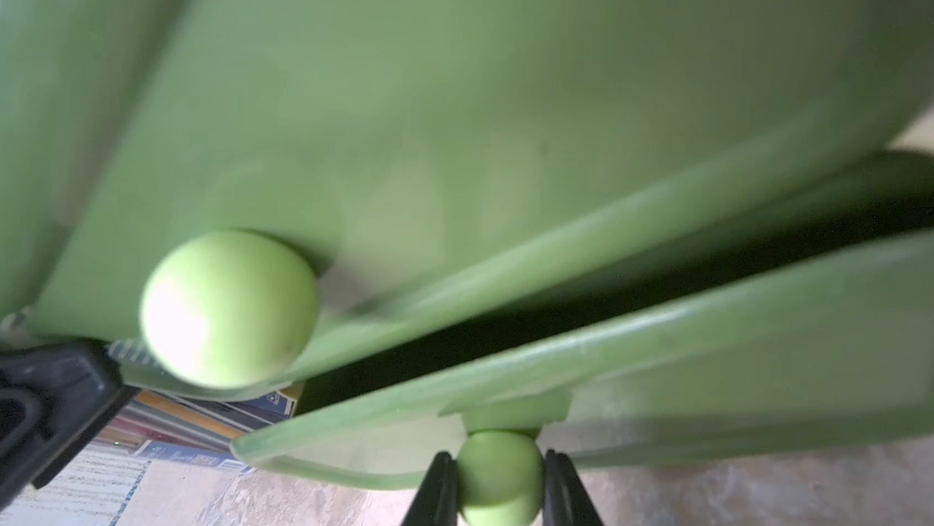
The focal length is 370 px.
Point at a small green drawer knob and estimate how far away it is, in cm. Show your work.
Location: (230, 303)
Edge pixels: (213, 387), (244, 232)
Size in pixels = sqrt((244 - 213)^2 + (387 - 232)^2) = 158 px
Actual size ≈ 2.2 cm
Depth = focal length * actual size / size in pixels = 370 * 2.2 / 158 = 5.2 cm
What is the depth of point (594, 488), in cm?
12.5
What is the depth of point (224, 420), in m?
0.250
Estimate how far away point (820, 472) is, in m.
0.094
